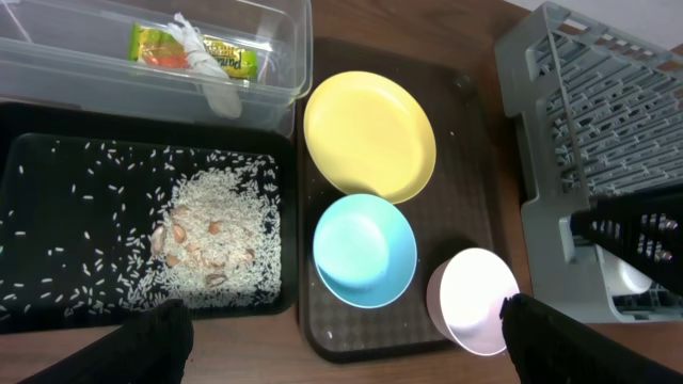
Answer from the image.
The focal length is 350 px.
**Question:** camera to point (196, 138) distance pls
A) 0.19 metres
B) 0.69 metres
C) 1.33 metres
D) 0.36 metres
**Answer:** D

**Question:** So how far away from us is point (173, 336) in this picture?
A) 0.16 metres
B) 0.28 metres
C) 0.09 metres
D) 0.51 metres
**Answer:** C

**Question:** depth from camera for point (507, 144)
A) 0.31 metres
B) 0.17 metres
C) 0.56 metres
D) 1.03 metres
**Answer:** C

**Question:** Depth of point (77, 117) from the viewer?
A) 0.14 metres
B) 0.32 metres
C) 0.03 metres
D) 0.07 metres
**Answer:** B

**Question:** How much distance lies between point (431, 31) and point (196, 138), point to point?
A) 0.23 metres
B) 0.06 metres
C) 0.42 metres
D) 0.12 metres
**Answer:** C

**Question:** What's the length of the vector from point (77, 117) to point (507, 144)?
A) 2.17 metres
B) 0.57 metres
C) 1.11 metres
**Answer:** B

